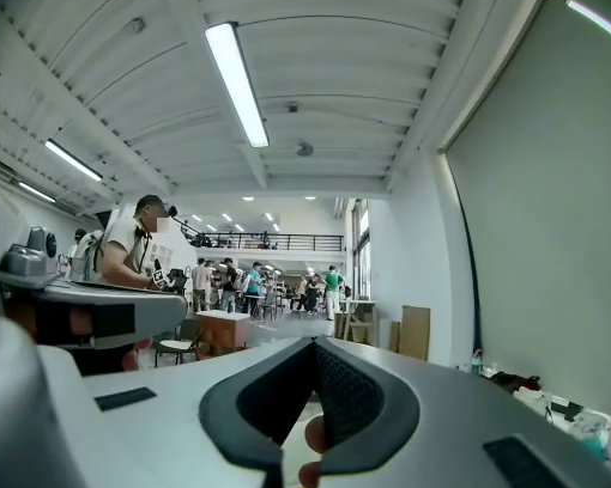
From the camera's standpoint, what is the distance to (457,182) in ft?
4.399

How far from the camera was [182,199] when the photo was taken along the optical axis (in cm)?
287.3

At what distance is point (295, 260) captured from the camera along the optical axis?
4870 millimetres

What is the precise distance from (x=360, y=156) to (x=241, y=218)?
3.690 m

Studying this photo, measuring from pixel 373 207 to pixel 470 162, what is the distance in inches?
92.92

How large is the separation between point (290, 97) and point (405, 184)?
163.4cm

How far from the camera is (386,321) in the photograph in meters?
2.208

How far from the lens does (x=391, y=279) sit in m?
2.457

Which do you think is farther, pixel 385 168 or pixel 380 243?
pixel 380 243

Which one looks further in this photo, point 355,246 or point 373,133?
point 355,246

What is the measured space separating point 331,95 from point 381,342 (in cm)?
291.4

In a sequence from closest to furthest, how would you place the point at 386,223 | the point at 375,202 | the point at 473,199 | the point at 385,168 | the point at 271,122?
1. the point at 473,199
2. the point at 271,122
3. the point at 385,168
4. the point at 386,223
5. the point at 375,202

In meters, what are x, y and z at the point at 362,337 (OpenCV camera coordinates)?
(0.964, 1.609, 2.795)

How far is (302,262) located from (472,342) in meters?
4.203

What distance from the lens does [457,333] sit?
1.052 meters

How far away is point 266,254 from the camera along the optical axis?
4781 mm

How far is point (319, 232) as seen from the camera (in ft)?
16.572

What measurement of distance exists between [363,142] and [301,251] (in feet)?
10.726

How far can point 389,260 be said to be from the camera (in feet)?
8.341

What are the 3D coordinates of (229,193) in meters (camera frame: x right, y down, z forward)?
(-1.191, -0.800, 2.705)

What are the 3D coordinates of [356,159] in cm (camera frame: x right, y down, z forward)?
(66.1, -112.1, 223.2)

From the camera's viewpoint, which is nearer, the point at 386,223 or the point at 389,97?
the point at 389,97

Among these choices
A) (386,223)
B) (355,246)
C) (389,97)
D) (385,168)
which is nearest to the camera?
(389,97)
